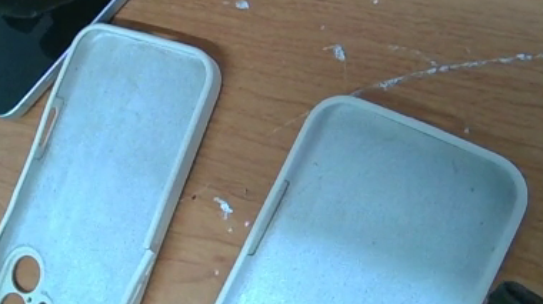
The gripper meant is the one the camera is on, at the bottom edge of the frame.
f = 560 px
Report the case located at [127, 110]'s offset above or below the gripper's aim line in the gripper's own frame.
down 44 millimeters
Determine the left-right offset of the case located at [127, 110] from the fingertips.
left 44 millimeters
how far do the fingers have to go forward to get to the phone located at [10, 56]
184 millimeters
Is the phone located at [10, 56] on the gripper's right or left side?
left
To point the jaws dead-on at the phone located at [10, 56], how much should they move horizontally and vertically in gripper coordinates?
left 106 millimeters, down 32 millimeters
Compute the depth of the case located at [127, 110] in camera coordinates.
250 millimeters
